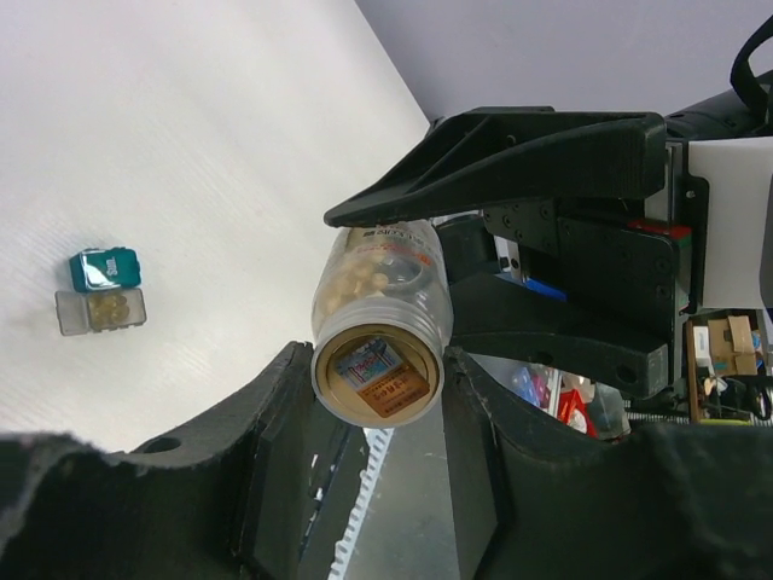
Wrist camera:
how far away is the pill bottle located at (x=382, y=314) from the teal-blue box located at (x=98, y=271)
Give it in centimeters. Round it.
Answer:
28 centimeters.
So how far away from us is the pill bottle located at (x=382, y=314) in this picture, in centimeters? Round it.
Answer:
13 centimeters.
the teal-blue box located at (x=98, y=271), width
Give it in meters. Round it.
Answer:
0.03 meters.
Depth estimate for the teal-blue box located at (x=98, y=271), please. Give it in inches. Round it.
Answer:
13 inches.
